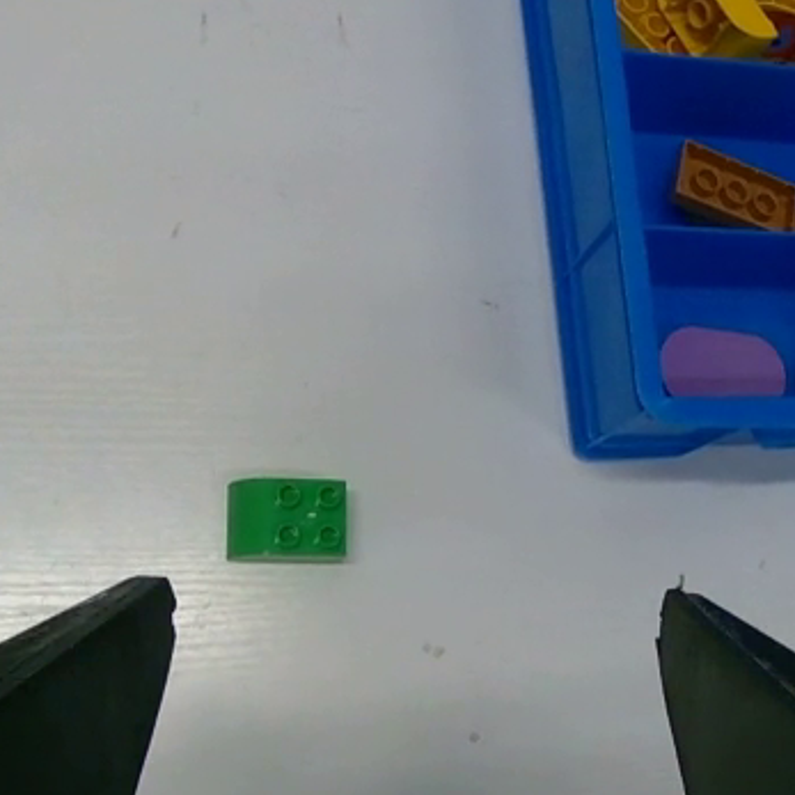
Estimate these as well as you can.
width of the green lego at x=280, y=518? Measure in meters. about 0.032m
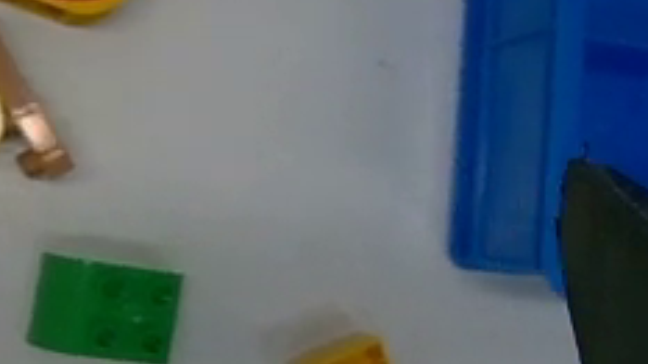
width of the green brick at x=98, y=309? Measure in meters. about 0.032m
